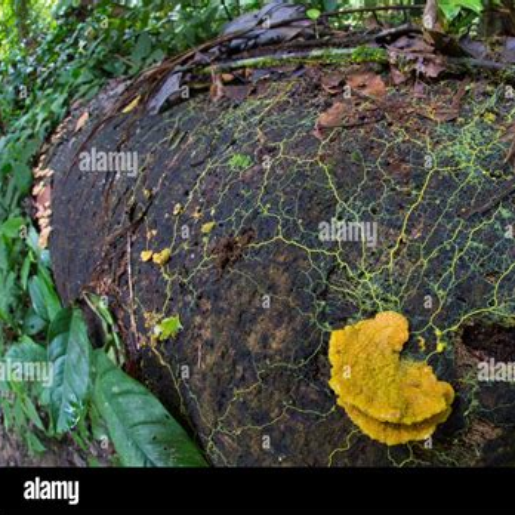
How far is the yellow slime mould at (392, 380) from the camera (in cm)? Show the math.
Edge pixels: (347, 324), (425, 440)
Real span: about 8.7 cm
Span in pixels = sqrt((425 - 347)^2 + (440 - 324)^2) = 140 px
Focal length: about 670 px
Depth = focal length * real span / span in pixels = 670 * 8.7 / 140 = 41.6 cm
